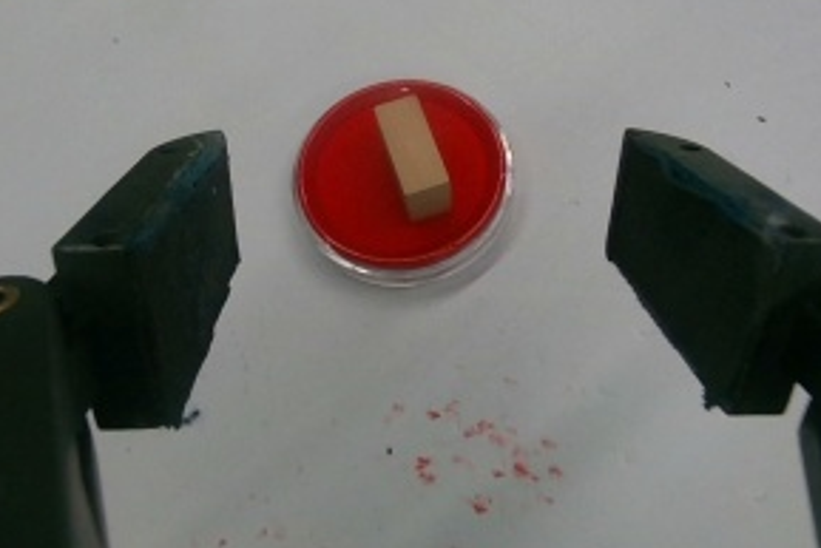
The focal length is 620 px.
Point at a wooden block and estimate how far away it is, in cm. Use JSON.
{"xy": [410, 146], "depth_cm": 19.9}
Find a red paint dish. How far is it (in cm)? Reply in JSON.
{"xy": [399, 251], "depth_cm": 21.0}
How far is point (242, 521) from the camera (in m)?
0.20
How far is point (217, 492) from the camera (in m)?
0.20
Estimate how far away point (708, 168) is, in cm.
9.1
